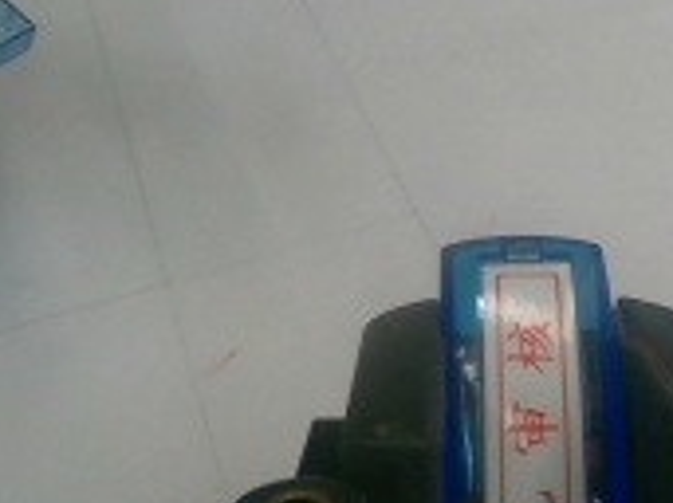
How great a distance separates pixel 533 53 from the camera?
374 mm

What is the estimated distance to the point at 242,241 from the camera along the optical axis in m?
0.315

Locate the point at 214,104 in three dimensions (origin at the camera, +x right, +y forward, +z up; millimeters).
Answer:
(-48, 369, 60)

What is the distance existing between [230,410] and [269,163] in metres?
0.112

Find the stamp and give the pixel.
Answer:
(533, 457)

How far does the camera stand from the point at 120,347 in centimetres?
28.9

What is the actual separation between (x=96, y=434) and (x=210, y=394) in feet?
0.116

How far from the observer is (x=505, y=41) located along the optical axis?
0.381 metres

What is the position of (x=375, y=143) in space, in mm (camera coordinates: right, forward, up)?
(17, 344, 42)

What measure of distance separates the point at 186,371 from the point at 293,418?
40 mm

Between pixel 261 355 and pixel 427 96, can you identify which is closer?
pixel 261 355

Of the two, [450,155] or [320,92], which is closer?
[450,155]

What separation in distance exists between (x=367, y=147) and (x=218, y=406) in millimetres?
126

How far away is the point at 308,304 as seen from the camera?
29.2cm

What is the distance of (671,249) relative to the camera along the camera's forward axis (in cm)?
29.2

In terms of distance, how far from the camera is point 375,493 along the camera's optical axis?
0.073 metres

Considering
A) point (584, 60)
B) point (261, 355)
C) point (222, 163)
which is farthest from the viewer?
point (584, 60)

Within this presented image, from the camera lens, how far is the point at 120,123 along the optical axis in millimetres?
366
